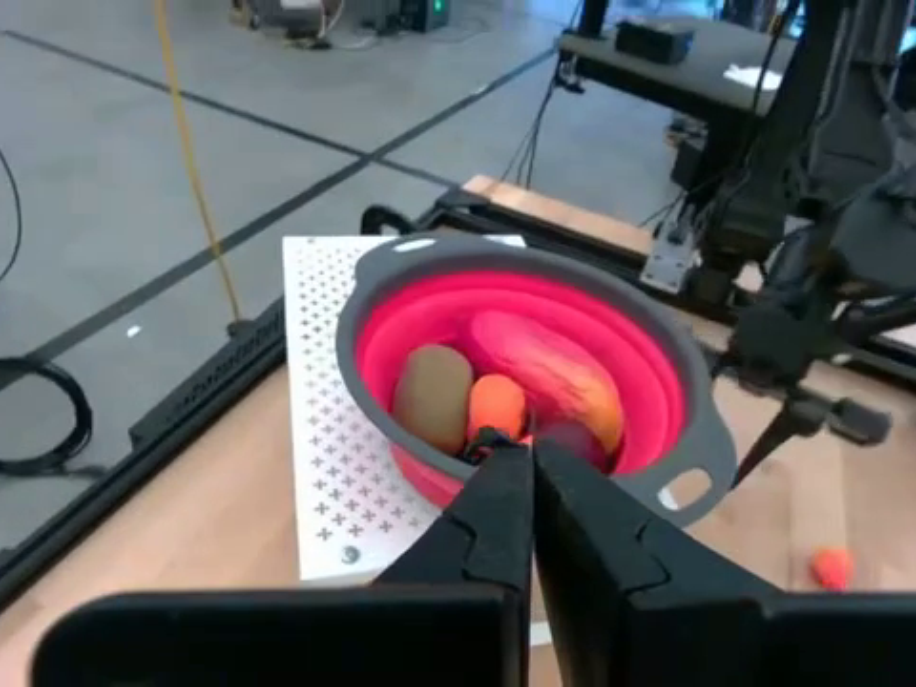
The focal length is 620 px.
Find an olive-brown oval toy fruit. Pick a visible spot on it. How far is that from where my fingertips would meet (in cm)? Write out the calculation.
Where the fingertips would meet: pixel (525, 457), depth ~ 11.0 cm
Olive-brown oval toy fruit: pixel (436, 374), depth ~ 34.8 cm
Ahead = object depth - fingertip depth = 34.8 - 11.0 = 23.8 cm
Right of the fingertips ~ -2.8 cm
Down from the fingertips ~ -0.5 cm
Total distance = sqrt(ahead**2 + right**2 + down**2) = sqrt(23.8**2 + (-2.8)**2 + (-0.5)**2) = 24.0 cm
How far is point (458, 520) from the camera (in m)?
0.074
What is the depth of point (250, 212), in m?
2.422
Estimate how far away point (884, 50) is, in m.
0.471
